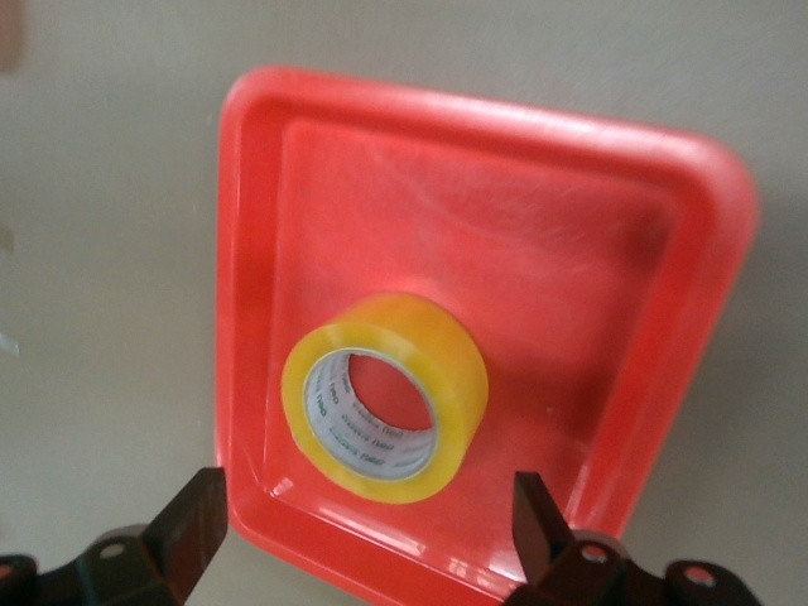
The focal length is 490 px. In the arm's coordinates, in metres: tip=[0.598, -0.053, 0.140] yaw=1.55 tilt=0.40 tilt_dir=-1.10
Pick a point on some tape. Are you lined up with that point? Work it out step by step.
Tape: pixel (446, 356)
Spot straight below the gripper: (446, 374)
Offset right in the image ~ -0.002 m
Offset up in the image ~ 0.005 m
Image right, in the arm's axes = (cos(yaw), sin(yaw)) = (cos(1.55), sin(1.55)) = (0.021, 1.000)
Image up, in the arm's axes = (-sin(yaw), cos(yaw)) = (-1.000, 0.021)
Move = offset right * image right + offset up * image up = -0.002 * (0.021, 1.000) + 0.005 * (-1.000, 0.021) = (-0.005, -0.002) m
Goal = tip + move = (0.598, -0.053) + (-0.005, -0.002) = (0.593, -0.055) m
Distance to move = sqrt((-0.005)**2 + (-0.002)**2) = 0.005 m
Lined up (within 0.02 m)? 0.005 < 0.02, so yes
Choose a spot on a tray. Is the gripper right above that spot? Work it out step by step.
Tray: pixel (568, 251)
Spot straight below the gripper: (446, 374)
Offset right in the image ~ 0.052 m
Offset up in the image ~ 0.056 m
Image right, in the arm's axes = (cos(yaw), sin(yaw)) = (cos(1.55), sin(1.55)) = (0.021, 1.000)
Image up, in the arm's axes = (-sin(yaw), cos(yaw)) = (-1.000, 0.021)
Move = offset right * image right + offset up * image up = 0.052 * (0.021, 1.000) + 0.056 * (-1.000, 0.021) = (-0.055, 0.053) m
Goal = tip + move = (0.598, -0.053) + (-0.055, 0.053) = (0.543, 0.000) m
Distance to move = sqrt((-0.055)**2 + 0.053**2) = 0.076 m
Lined up (within 0.02 m)? 0.076 >= 0.02, so no
